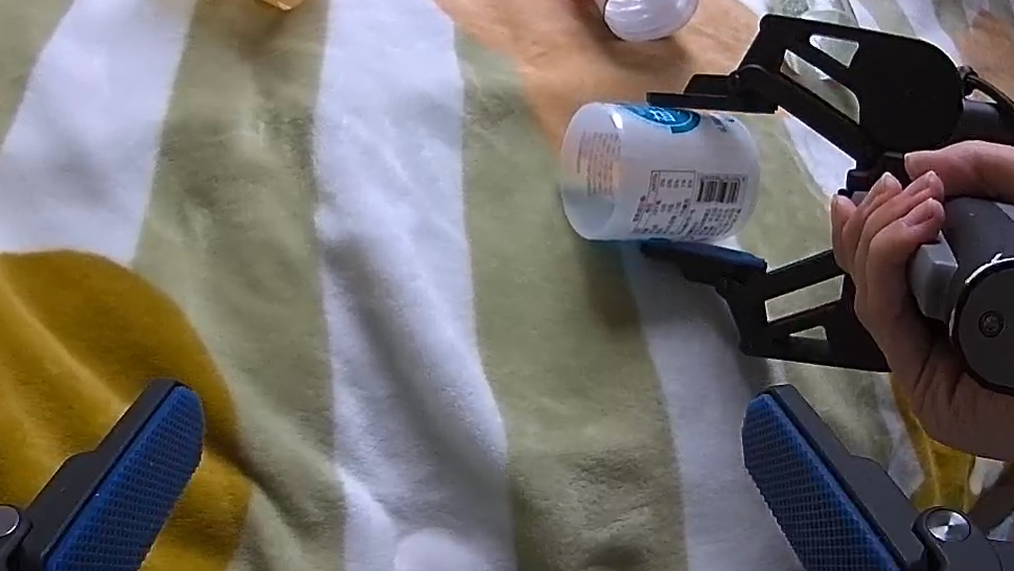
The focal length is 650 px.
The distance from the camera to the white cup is 24.4cm.
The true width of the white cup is 5.2cm.
